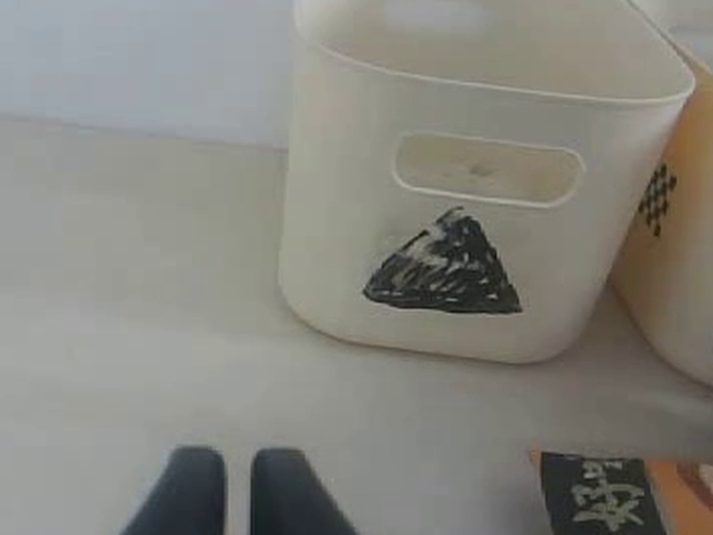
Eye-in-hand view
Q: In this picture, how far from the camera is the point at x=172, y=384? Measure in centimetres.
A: Roughly 43 cm.
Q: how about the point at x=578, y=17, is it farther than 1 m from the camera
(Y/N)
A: N.
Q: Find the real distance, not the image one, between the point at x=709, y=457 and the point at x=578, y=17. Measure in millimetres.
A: It comes to 268 mm.
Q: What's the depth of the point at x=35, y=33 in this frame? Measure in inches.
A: Approximately 25 in.
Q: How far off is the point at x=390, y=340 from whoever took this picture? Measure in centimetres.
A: Looks like 48 cm.
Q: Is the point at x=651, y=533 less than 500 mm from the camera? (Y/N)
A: Y.
